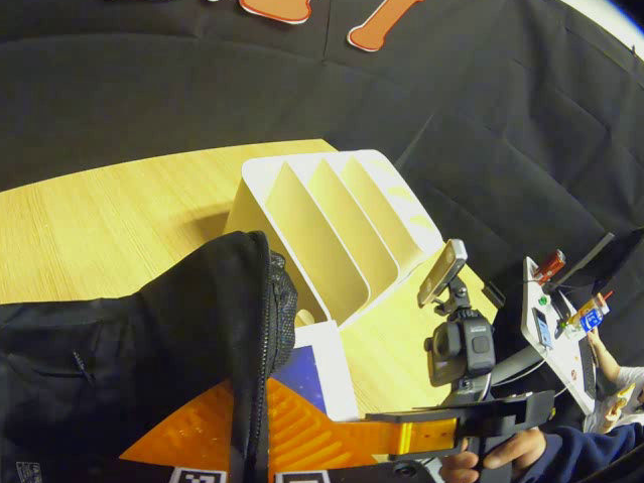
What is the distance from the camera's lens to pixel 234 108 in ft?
2.00

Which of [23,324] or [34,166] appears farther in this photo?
[34,166]

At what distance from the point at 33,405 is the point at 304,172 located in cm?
50.1

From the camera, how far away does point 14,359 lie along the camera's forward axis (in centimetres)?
19.5

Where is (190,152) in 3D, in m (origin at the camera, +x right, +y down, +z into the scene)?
(-0.285, -0.233, 0.661)

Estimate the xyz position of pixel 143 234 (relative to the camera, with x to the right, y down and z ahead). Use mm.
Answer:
(-286, -16, 464)

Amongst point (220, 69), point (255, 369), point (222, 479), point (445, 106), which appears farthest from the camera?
point (445, 106)

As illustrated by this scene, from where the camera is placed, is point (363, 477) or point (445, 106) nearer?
point (363, 477)

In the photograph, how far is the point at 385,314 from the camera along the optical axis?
597 mm

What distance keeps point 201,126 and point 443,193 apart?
40.06 inches

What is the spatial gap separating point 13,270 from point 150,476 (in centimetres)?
47.7

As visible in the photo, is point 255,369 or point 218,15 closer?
point 255,369

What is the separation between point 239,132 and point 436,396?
2.477 ft

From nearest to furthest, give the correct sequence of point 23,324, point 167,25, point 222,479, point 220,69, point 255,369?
point 222,479 → point 255,369 → point 23,324 → point 167,25 → point 220,69

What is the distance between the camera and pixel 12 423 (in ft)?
0.49

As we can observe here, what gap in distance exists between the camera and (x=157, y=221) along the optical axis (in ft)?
1.63

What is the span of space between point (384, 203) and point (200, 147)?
1.403 feet

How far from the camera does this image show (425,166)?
4.167 ft

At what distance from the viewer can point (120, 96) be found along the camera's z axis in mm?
401

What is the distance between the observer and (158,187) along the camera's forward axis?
1.807ft

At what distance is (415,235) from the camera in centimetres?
51.5

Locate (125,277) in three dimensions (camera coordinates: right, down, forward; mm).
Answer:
(-279, 58, 397)

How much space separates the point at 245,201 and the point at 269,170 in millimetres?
67
